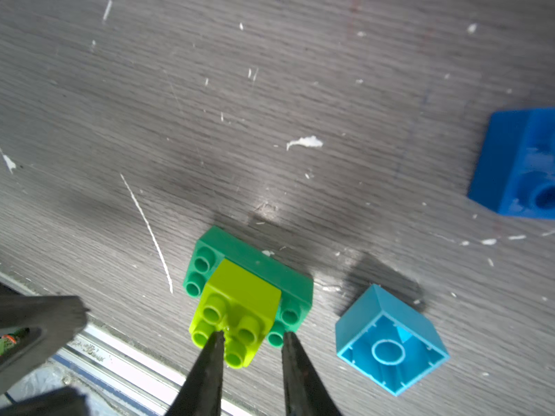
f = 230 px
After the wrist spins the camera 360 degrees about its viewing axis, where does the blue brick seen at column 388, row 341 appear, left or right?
Right

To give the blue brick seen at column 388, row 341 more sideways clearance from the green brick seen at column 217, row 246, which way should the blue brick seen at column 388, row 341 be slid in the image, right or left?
Right

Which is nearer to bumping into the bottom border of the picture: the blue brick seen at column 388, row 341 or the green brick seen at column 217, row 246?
The blue brick

